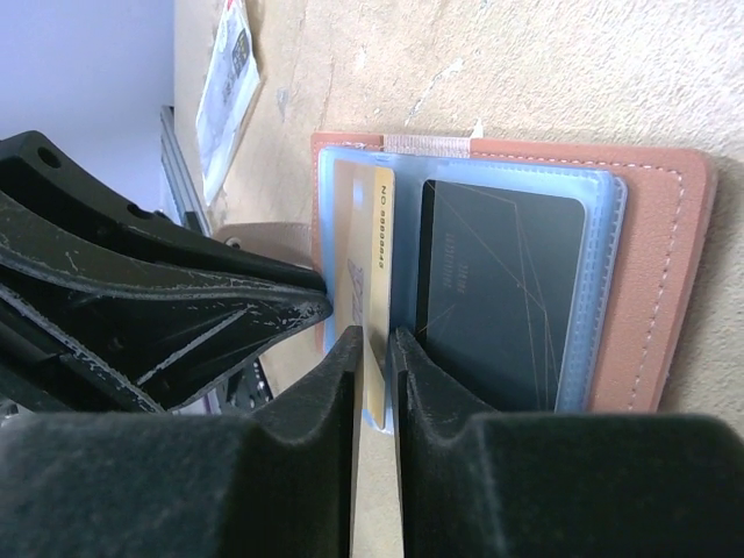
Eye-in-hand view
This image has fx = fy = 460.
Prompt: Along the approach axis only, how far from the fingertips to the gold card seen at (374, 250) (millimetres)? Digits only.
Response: 16

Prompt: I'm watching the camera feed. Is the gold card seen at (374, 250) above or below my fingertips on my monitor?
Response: above

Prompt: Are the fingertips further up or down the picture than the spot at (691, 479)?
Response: up

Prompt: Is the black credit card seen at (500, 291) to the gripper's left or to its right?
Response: right

